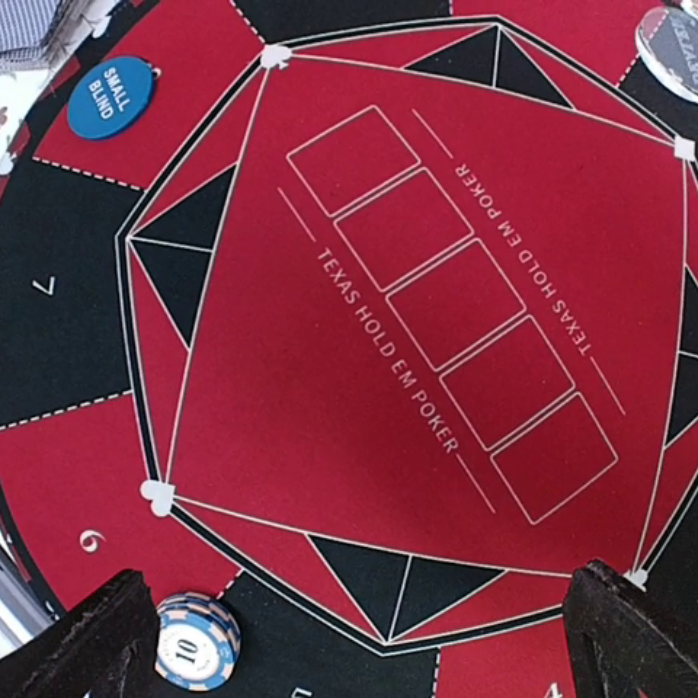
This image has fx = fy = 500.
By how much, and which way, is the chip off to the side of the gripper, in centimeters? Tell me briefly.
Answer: Around 6.6 cm to the left.
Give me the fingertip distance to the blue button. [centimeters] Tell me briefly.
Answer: Something like 23.9 cm.
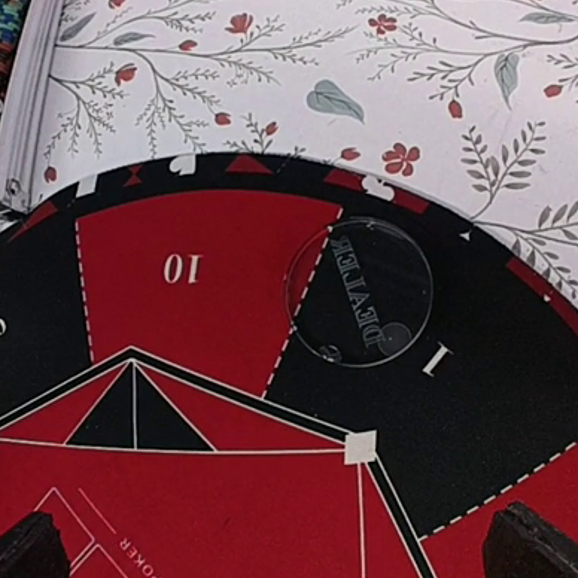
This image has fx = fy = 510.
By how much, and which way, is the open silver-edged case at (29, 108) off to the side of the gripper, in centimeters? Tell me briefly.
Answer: Around 14.8 cm to the left.
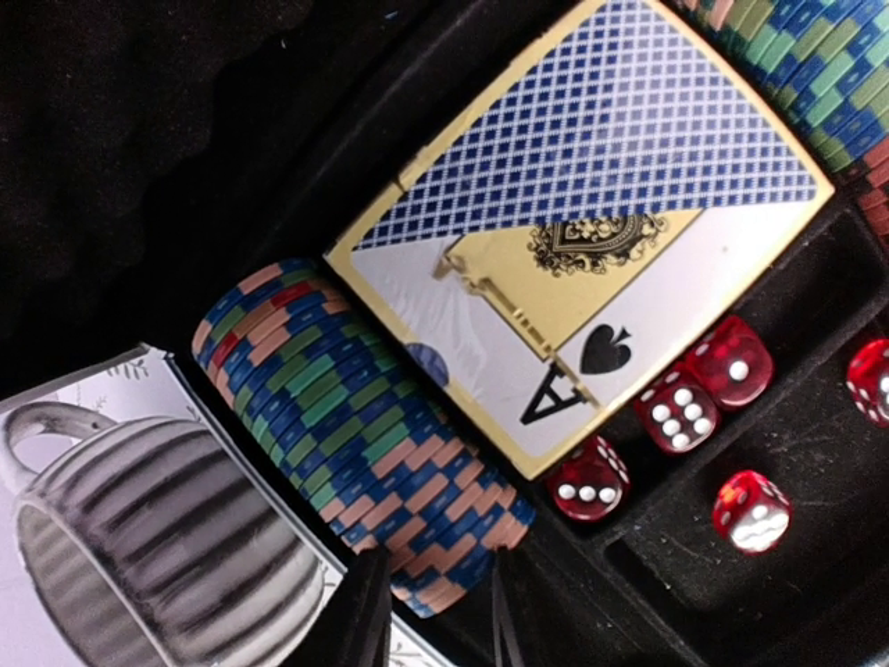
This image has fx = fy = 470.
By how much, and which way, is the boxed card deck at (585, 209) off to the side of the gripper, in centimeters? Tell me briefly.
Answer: Around 2.7 cm to the right.
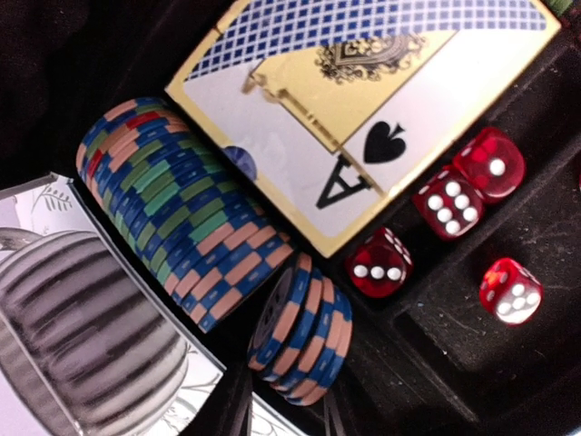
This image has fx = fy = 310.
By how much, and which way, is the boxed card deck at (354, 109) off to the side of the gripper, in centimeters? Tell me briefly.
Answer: Around 1.5 cm to the right.
